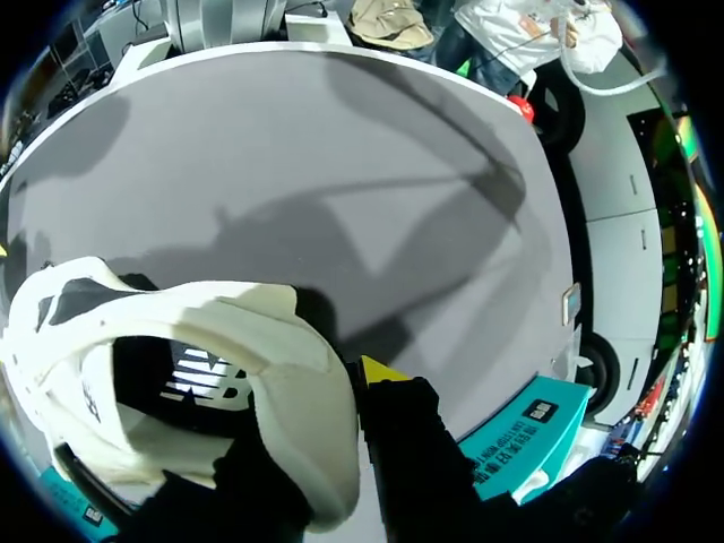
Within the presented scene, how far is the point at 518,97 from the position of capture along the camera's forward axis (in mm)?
916

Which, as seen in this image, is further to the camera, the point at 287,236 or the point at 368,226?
the point at 368,226

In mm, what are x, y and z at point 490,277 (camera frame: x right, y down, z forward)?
(196, 10, 306)

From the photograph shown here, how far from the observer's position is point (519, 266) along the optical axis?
339mm

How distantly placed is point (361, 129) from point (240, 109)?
0.478ft

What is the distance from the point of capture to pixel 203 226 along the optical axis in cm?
18.7

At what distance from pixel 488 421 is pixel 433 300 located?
0.256m

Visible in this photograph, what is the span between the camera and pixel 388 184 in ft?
0.840

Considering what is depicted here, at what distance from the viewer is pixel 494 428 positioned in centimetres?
27.2

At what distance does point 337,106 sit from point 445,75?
29.2 centimetres

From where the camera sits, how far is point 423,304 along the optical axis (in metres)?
0.260

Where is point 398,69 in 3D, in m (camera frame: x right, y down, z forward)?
(0.074, -0.334, 0.288)

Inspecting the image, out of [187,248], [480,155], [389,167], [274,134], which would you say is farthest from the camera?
[480,155]

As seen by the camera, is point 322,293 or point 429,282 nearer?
point 322,293

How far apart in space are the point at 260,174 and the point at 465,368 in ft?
1.110

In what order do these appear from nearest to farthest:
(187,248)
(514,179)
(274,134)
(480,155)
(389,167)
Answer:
(187,248)
(274,134)
(389,167)
(480,155)
(514,179)

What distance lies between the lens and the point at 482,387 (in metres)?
0.293

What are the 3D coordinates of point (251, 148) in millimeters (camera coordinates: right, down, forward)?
(-105, -125, 206)

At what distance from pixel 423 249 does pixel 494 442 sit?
0.310 metres

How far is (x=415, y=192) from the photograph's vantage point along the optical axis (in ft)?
0.880

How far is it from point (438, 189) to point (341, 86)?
190 millimetres

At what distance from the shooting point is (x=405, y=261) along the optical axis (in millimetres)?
255

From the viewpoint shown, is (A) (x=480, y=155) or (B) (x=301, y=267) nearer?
(B) (x=301, y=267)
